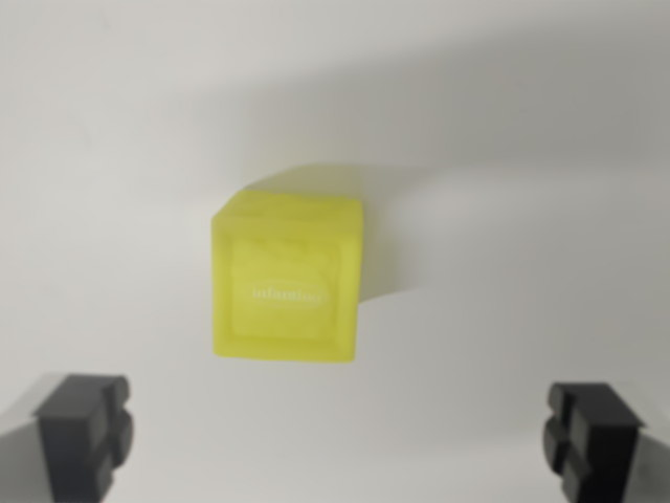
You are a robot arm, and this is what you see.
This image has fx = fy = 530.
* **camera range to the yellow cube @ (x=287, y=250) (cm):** 19
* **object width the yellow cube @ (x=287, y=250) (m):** 0.05
